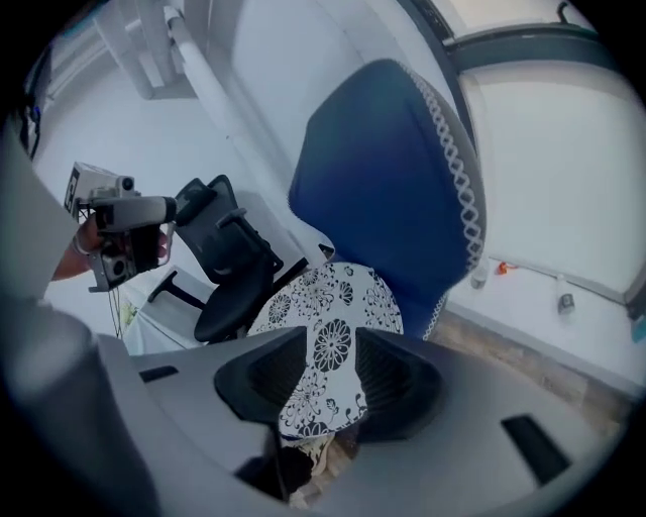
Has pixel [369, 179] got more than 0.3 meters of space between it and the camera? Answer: no
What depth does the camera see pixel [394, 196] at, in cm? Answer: Depth: 17.2 centimeters.
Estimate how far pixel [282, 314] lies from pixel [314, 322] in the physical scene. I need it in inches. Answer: Estimated: 4.4 inches.
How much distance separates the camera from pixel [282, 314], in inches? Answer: It's roughly 15.7 inches from the lens.
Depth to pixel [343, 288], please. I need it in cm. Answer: Somewhere near 35.2 centimeters.
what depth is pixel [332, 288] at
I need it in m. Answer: Roughly 0.373 meters from the viewpoint.
